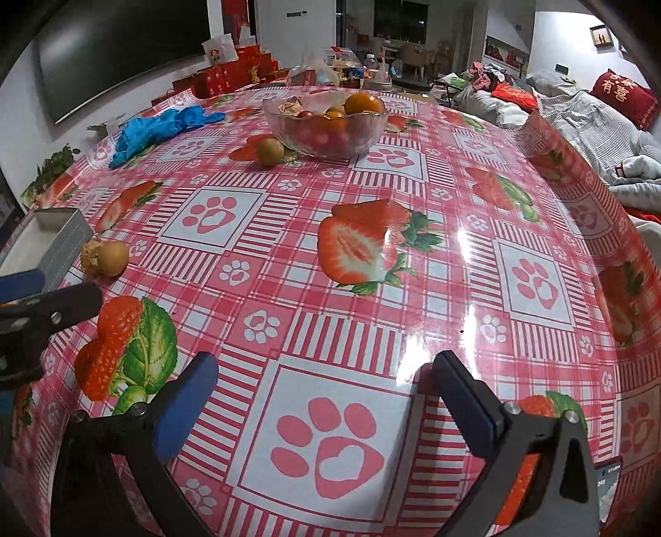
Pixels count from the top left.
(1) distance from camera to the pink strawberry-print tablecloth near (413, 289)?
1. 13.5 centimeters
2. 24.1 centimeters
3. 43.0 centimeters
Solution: 1. 13.5 centimeters
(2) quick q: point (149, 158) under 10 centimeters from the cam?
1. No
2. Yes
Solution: 1. No
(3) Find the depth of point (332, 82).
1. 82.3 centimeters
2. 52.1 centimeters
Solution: 2. 52.1 centimeters
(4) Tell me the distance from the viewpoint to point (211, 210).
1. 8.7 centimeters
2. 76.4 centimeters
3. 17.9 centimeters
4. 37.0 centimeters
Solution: 3. 17.9 centimeters
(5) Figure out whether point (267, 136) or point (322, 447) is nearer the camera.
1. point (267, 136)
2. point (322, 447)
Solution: 2. point (322, 447)
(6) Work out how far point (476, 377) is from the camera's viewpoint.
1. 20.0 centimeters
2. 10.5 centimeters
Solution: 2. 10.5 centimeters
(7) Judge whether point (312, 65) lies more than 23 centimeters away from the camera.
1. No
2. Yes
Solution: 2. Yes
